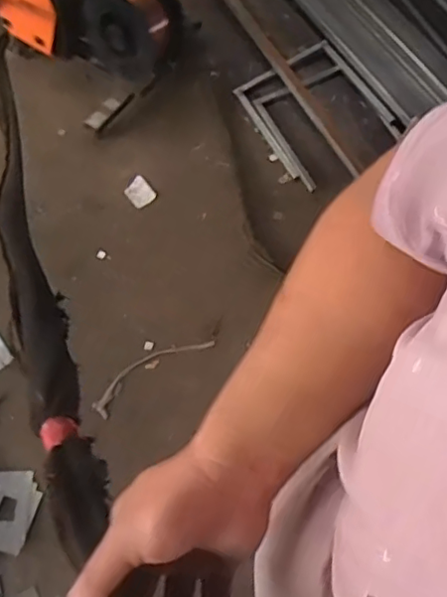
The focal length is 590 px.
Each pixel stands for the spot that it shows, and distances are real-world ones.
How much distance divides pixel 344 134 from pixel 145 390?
0.954m

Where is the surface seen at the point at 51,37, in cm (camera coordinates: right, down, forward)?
(-49.9, -75.6, 170.6)

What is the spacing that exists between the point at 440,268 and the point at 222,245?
1.297 metres

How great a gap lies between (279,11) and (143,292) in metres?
1.116

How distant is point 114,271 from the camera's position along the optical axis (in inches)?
62.41

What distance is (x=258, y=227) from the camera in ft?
5.405

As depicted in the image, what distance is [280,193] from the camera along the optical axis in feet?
5.619

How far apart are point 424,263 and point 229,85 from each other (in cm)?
161.9

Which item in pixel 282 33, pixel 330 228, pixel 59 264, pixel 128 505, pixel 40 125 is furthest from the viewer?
pixel 282 33

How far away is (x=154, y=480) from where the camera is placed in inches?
14.52

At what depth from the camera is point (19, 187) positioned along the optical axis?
739mm

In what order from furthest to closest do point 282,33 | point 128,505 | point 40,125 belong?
point 282,33 → point 40,125 → point 128,505

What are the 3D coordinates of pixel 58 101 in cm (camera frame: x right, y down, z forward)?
(-49.4, -58.7, 175.7)

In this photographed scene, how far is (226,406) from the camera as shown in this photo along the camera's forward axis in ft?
1.234

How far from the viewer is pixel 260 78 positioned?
1.814 m

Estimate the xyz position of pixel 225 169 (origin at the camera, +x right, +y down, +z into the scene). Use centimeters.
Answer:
(0.7, -37.9, 173.3)

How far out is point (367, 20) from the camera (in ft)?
6.030

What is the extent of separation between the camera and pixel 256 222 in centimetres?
168.2

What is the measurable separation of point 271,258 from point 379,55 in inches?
28.82

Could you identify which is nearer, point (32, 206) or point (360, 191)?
point (360, 191)

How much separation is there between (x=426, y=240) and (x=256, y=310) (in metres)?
1.210

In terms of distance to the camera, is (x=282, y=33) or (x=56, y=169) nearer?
(x=56, y=169)

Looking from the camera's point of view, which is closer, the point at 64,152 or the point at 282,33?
the point at 64,152
